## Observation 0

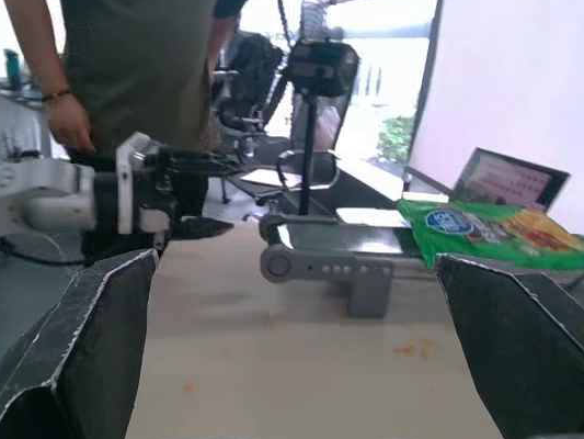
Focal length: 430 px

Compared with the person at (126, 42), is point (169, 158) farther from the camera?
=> no
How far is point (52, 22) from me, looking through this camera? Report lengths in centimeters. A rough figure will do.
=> approximately 84 cm
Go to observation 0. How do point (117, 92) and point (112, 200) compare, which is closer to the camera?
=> point (112, 200)
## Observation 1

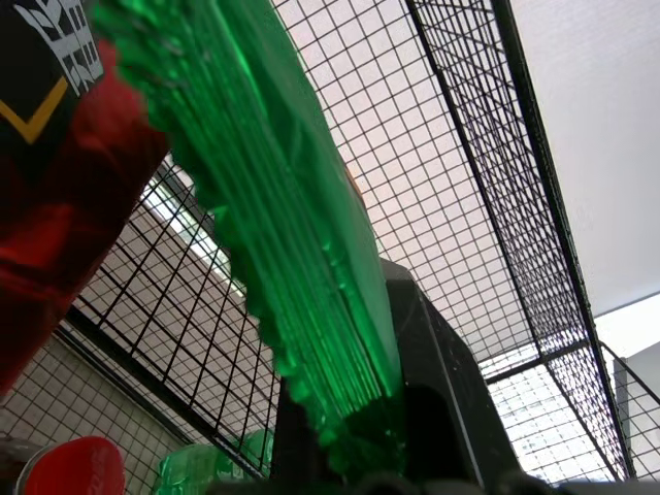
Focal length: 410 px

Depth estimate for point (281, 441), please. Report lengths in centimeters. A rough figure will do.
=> approximately 7 cm
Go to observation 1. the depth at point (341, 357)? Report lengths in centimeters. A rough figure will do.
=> approximately 6 cm
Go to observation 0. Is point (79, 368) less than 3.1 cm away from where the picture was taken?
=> no
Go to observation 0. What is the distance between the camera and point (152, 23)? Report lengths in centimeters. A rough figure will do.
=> approximately 89 cm
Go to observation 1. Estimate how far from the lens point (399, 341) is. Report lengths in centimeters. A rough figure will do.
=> approximately 7 cm
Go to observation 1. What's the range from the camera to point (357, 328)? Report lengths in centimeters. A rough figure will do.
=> approximately 6 cm
